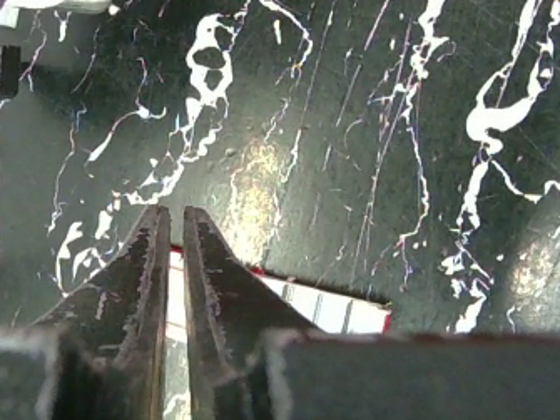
Guess how far point [69, 29] is from the lens. I need it in centimeters.
33 cm
Camera distance of point [330, 39] (centimeters)?
29 cm
I want to know how far point [402, 179] is from the camera. I need it in centimeters.
28 cm
Point [239, 32] is how far from the camera (centimeters)?
30 cm
Quick one: depth of point [400, 253] (centimeters)?
29 cm
Can you tell how far point [495, 250] is from the camera (centimeters)?
27 cm
distance from camera to point [315, 131] (centimeters)?
29 cm
